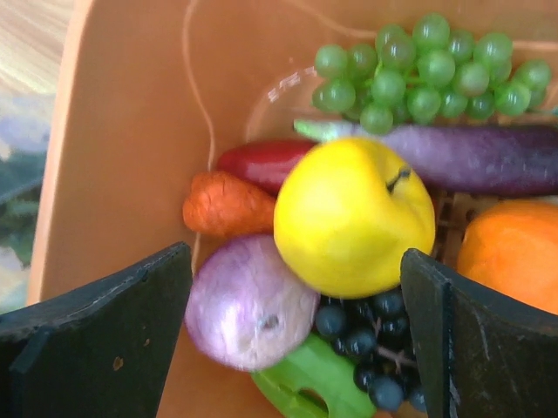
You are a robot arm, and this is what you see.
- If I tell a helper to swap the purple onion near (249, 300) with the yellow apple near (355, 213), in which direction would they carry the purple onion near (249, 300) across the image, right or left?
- Right.
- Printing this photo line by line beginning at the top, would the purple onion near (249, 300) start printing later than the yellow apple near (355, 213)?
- Yes.
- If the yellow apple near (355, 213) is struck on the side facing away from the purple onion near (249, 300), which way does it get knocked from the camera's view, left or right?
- Left.
